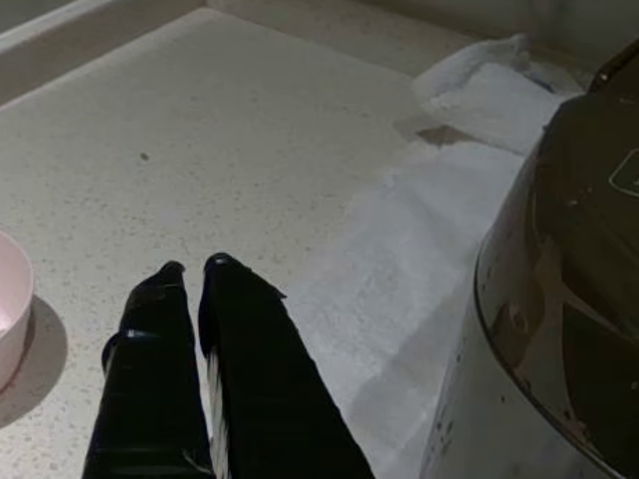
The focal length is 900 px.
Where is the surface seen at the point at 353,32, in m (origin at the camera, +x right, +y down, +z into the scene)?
(0.020, -0.155, 0.716)

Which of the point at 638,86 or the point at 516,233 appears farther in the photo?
the point at 638,86

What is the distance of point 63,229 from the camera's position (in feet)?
1.68

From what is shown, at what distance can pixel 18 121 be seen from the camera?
0.60m

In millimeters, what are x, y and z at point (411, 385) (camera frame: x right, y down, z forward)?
(41, 69, 433)

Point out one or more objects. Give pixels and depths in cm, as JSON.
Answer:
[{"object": "white cloth", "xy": [409, 229], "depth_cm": 52.7}]

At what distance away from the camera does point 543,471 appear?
0.764ft

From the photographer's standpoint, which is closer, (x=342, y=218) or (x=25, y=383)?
(x=25, y=383)

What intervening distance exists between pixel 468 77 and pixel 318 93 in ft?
0.37

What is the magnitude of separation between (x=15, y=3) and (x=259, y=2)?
0.21 m

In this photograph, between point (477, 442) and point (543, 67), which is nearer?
point (477, 442)

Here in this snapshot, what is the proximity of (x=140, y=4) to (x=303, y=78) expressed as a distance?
14.6 centimetres

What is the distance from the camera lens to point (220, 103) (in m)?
0.65

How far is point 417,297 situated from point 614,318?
27.8 centimetres

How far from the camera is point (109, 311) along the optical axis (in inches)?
17.99

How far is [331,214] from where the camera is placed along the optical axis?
549 millimetres

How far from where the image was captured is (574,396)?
21.6cm

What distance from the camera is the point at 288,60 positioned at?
2.327ft
